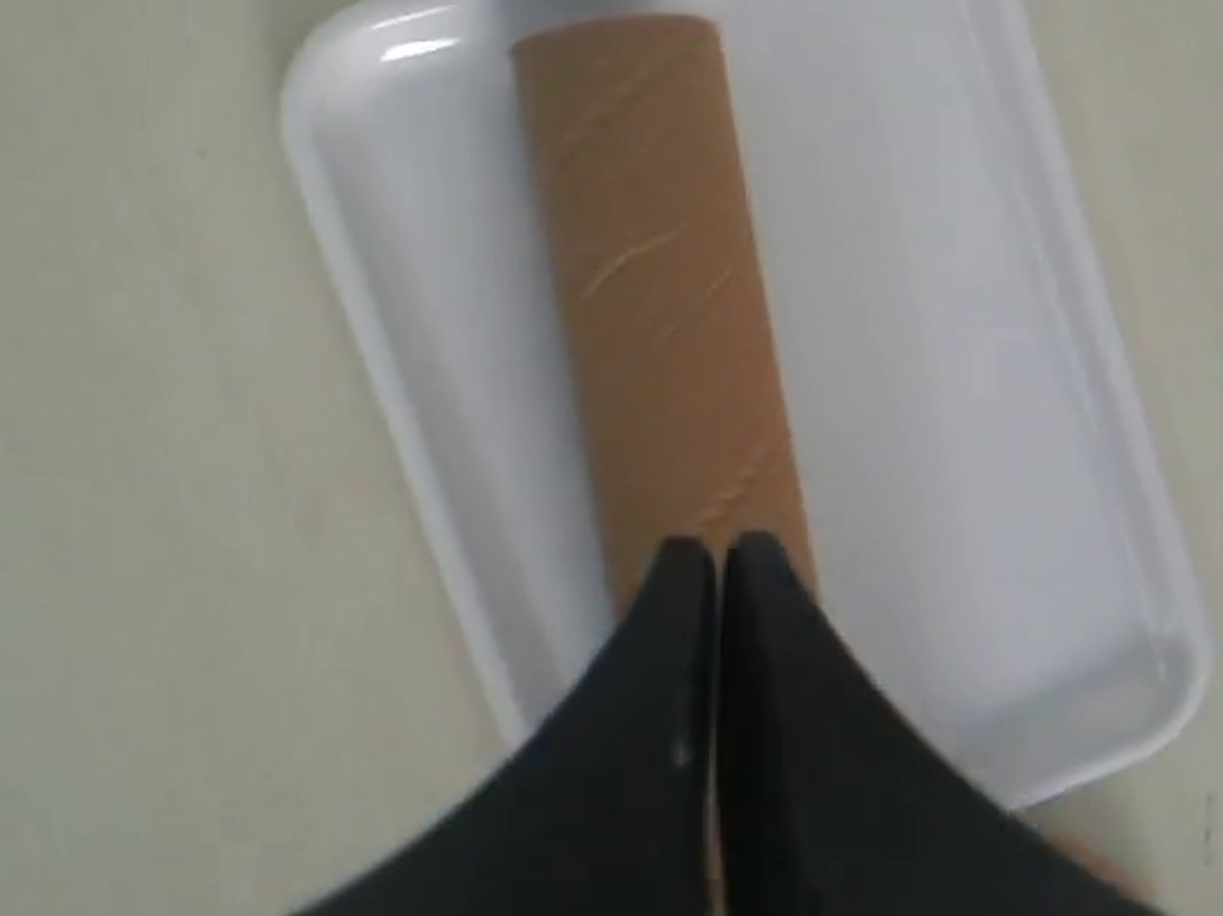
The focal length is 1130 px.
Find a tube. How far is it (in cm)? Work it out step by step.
Pixel: (652, 320)
Endpoints: (563, 328), (764, 292)
Size in pixels = √((764 − 563)² + (328 − 292)²) = 204 px
True size ≈ 4.9 cm
Distance from the camera = focal length × true size ÷ size in pixels = 1130 × 4.9 ÷ 204 = 27.1 cm
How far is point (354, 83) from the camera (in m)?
0.286
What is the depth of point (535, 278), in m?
0.296
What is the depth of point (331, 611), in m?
0.288
